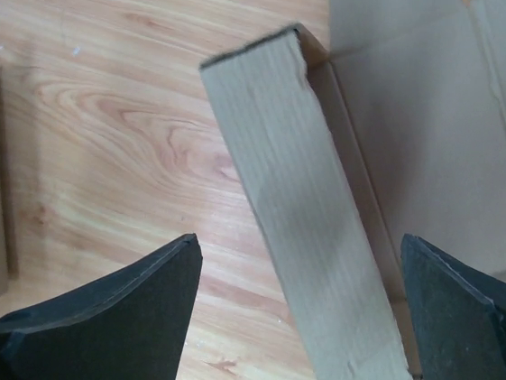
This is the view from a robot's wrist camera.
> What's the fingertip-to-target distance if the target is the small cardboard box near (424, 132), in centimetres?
Roughly 14.9 cm.
